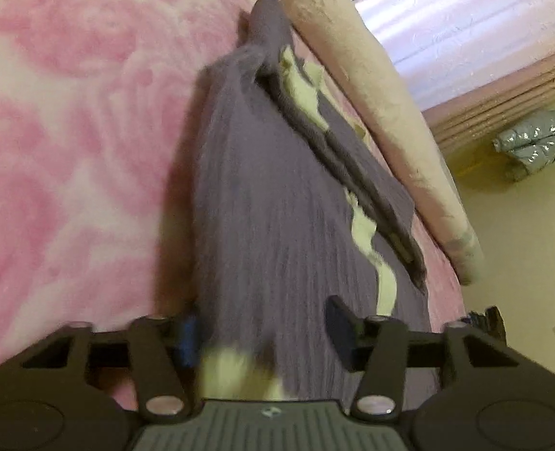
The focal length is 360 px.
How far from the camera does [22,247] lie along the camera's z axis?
9.4 cm

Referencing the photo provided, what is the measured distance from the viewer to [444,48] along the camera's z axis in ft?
4.852

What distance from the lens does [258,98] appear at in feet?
0.901

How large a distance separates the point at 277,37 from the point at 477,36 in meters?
1.652

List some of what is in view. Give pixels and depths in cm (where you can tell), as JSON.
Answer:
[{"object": "pink floral bedspread", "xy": [26, 109], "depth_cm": 10.8}, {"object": "silver bag", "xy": [536, 141], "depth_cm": 171.0}, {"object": "grey ribbed cardigan", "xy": [268, 206]}, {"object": "rolled pale quilt", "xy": [355, 65], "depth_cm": 63.1}]

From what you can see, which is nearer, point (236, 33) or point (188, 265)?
point (188, 265)

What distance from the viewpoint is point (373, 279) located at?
297 millimetres

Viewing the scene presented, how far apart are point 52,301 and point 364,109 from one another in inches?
27.27

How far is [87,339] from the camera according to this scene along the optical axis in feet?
0.260

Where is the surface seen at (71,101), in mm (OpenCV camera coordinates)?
(-88, -53, 129)

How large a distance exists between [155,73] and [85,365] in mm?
174

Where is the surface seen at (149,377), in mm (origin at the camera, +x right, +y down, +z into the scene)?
(-26, 32, 67)

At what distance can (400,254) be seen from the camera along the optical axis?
0.472 metres

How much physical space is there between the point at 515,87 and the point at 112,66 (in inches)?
85.30

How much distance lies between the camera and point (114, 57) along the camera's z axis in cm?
16.3

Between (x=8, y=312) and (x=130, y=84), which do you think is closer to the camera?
(x=8, y=312)

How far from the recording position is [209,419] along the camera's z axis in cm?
5.6

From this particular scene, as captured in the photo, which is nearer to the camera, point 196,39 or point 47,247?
point 47,247
